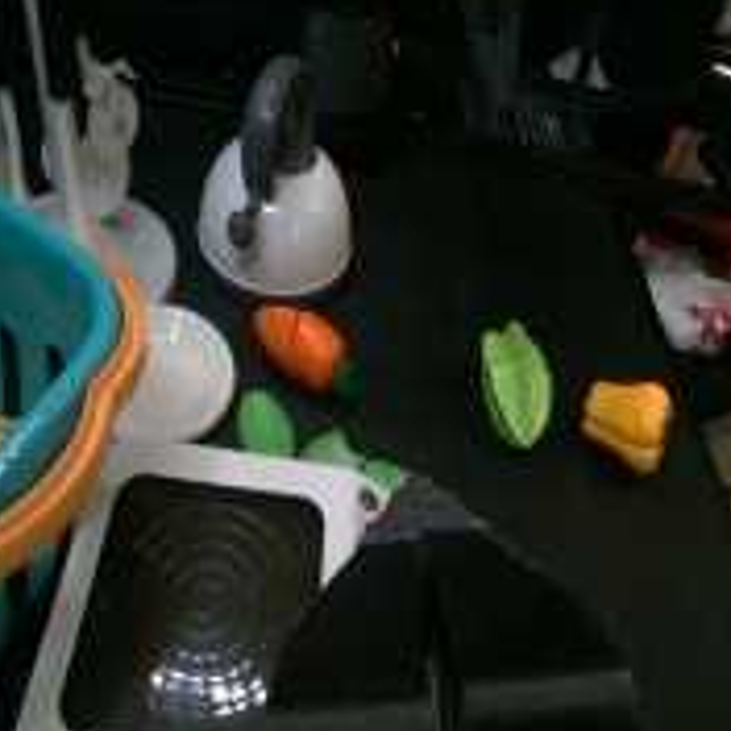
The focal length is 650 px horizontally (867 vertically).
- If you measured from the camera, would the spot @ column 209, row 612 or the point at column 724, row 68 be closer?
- The spot @ column 209, row 612 is in front.
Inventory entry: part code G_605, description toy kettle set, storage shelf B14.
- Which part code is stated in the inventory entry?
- The part code stated in the inventory entry is G_605.
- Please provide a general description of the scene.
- The photo shows a dark surface with toy kitchen items on it, including a white kettle with a grey handle, a white dish, a toy stove-like panel and several toy vegetables. A teal and orange basket stands at the left side. The dark jaws of a gripper extend into view from the bottom.
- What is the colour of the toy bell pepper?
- The toy bell pepper is yellow-orange.
